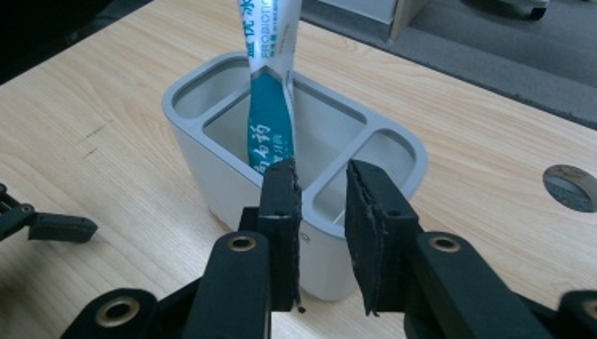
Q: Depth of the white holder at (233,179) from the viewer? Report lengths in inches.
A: Roughly 7.4 inches.
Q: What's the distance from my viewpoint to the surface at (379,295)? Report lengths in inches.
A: Its depth is about 3.1 inches.
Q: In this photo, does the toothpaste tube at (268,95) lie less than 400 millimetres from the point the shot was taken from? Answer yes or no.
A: yes
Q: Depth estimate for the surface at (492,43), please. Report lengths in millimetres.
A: Looks like 1440 millimetres.
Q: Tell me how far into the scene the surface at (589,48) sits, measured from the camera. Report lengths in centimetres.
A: I'd say 142.2 centimetres.
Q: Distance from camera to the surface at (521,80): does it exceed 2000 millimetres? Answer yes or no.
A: no
